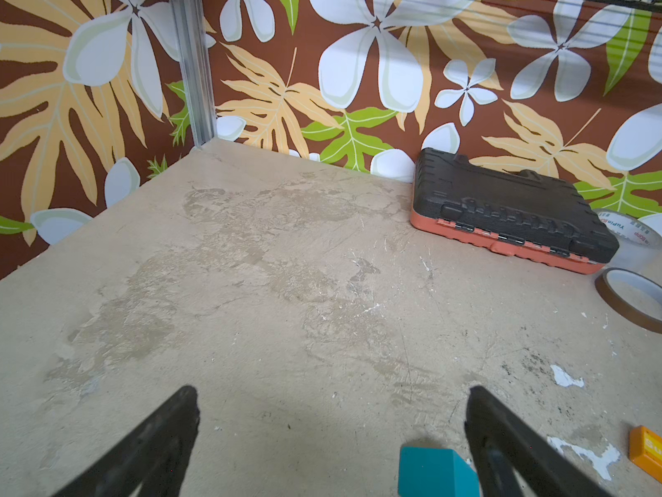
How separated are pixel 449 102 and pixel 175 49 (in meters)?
0.488

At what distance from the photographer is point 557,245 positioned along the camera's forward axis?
0.372m

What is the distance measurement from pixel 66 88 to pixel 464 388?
54.2 centimetres

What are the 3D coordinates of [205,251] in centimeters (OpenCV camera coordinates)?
(-15.2, 0.3, 33.9)

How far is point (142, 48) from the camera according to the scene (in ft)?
1.392

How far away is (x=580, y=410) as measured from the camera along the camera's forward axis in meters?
0.254

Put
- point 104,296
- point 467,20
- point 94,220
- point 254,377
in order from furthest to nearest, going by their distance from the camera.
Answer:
point 467,20
point 94,220
point 104,296
point 254,377

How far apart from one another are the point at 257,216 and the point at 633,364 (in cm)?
47.0

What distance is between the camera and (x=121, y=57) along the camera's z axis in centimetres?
39.5

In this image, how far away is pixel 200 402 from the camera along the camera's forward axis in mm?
221

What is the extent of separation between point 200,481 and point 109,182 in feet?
1.374

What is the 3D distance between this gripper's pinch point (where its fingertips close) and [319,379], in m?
0.161

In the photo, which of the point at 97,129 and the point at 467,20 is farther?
the point at 467,20

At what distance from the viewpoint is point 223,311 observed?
282 millimetres

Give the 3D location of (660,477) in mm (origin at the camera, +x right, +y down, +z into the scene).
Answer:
(259, 168, 219)

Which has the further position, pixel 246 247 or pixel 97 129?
pixel 97 129

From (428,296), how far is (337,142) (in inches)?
14.17

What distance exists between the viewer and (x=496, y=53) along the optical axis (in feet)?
1.396

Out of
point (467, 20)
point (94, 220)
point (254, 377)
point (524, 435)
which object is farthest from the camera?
point (467, 20)

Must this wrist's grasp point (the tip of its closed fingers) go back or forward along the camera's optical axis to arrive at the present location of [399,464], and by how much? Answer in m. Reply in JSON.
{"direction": "forward", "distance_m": 0.113}

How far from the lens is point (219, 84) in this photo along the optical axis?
21.69 inches

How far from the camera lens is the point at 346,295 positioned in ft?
1.040

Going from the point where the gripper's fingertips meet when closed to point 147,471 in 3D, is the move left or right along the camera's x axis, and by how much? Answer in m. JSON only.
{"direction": "left", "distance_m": 0.046}

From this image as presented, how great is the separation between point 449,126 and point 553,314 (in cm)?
33.0

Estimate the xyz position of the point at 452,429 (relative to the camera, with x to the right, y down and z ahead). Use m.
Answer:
(0.100, 0.138, 0.230)

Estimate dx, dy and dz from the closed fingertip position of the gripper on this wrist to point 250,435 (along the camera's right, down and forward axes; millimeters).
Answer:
(-60, 80, 115)
